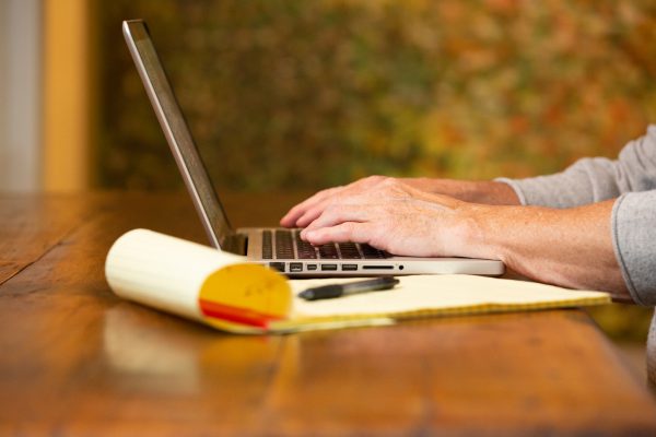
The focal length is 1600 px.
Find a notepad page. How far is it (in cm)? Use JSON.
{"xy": [442, 296], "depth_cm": 115.9}
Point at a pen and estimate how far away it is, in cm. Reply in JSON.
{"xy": [349, 288], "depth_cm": 115.0}
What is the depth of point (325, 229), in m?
1.332
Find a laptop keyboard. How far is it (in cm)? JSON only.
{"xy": [309, 251], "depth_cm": 135.9}
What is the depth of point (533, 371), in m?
0.982
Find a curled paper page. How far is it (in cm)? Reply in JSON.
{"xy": [197, 282], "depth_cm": 106.9}
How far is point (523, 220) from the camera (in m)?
1.286
